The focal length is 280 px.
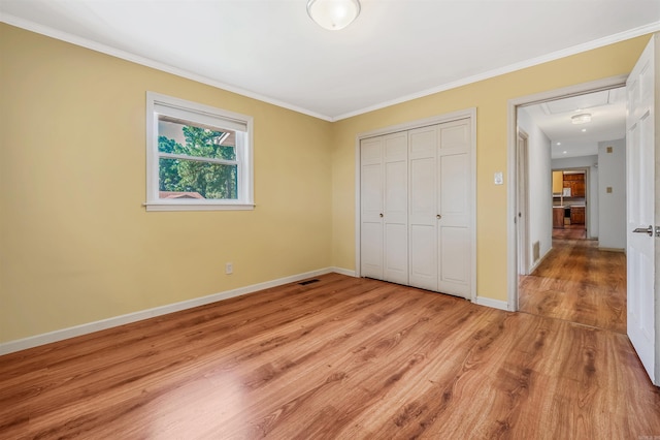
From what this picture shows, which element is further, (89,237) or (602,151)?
(602,151)

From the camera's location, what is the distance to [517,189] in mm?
3127

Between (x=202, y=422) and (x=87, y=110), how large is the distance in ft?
9.06

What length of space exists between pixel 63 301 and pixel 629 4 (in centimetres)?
508

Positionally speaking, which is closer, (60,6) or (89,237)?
(60,6)

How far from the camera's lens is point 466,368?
199cm

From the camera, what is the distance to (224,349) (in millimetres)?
2291

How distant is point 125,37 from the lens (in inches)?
98.3

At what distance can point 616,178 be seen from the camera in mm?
6586

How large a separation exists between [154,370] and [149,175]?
1.87 m

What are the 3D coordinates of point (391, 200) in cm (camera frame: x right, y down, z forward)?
(90, -28, 416)

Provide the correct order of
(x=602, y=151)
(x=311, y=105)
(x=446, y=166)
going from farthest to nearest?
(x=602, y=151)
(x=311, y=105)
(x=446, y=166)

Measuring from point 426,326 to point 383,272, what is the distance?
1657 millimetres

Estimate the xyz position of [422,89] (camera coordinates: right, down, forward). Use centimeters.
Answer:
(118, -167, 364)

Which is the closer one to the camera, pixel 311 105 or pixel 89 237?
pixel 89 237

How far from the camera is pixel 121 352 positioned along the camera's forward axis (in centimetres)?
226

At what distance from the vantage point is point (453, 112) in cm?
345

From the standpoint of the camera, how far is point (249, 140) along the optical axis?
3.74m

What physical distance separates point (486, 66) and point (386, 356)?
3.09m

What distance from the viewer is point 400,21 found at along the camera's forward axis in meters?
2.27

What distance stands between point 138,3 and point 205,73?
1.12 m

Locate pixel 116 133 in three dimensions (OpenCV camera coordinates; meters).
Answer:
(-2.03, -0.82, 2.71)

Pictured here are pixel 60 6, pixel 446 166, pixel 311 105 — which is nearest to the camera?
pixel 60 6
